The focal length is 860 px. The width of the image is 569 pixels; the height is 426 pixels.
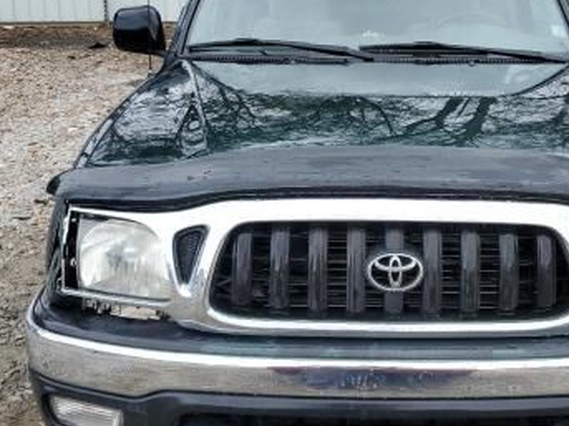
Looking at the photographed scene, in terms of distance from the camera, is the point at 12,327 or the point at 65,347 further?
the point at 12,327

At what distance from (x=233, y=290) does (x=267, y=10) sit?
181cm

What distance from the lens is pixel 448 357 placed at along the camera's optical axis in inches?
76.4

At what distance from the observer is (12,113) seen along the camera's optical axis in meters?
9.08

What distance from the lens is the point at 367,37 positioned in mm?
3326

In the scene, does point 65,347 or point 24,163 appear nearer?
point 65,347

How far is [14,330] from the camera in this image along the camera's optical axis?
3989 millimetres

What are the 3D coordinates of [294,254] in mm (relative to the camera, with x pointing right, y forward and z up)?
(25, 2033, -98)

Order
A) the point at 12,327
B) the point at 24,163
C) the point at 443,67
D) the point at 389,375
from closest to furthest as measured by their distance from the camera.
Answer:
the point at 389,375, the point at 443,67, the point at 12,327, the point at 24,163

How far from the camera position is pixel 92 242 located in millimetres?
2173

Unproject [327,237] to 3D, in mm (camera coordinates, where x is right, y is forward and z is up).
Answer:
(102, 2009, -58)

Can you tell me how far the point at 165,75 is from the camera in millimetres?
3240

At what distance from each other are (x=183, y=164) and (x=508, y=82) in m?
1.27

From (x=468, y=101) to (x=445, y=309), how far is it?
2.77ft

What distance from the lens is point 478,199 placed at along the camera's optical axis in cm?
197

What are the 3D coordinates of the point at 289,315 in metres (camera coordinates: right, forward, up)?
(0.01, 2.04, -0.24)

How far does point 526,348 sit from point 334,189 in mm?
581

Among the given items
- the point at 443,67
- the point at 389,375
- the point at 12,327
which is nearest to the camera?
the point at 389,375

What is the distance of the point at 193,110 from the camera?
265cm

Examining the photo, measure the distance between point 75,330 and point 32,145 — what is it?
576 centimetres

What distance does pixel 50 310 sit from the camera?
2.22 meters

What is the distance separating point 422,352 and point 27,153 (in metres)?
5.90

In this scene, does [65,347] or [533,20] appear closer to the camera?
[65,347]
